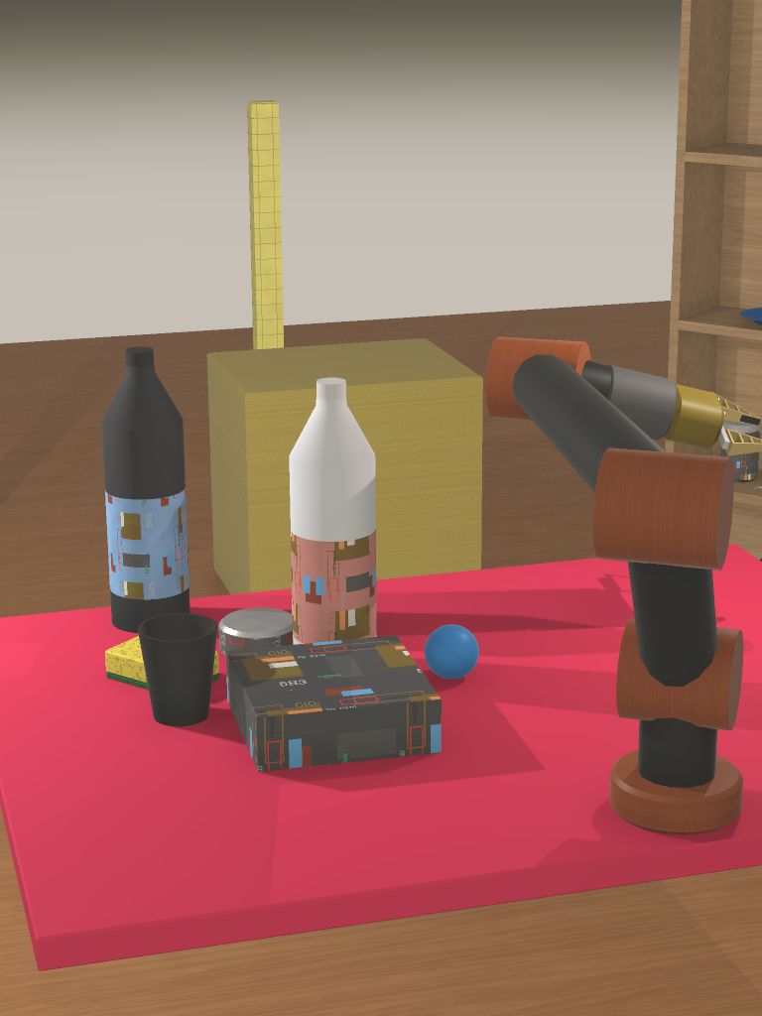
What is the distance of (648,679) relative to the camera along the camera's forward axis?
1.690m

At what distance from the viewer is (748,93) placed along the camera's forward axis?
3645mm

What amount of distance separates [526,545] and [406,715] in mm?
2588

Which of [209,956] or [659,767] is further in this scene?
[209,956]

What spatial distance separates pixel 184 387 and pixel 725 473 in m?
4.434

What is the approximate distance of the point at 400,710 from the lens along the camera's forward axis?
1.855 m

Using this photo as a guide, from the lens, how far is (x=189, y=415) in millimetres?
5554

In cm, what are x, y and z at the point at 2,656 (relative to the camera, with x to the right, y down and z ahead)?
(-40.7, 15.9, 212.4)

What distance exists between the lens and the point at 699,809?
170.1 centimetres

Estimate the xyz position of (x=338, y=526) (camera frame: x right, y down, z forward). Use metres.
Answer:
(-0.043, 0.019, 1.993)

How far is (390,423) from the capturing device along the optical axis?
12.746 feet

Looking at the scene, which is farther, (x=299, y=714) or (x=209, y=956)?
(x=209, y=956)

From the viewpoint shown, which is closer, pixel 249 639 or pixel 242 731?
pixel 242 731

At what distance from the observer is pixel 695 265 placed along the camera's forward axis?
3.675 m

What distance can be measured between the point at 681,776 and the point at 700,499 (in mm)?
317

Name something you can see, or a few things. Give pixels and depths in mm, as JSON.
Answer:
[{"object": "ball", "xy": [451, 651], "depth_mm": 2022}, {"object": "bottle", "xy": [145, 497], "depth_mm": 2140}]

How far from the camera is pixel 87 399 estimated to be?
5.737 m

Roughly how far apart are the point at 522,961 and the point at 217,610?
2.526 ft
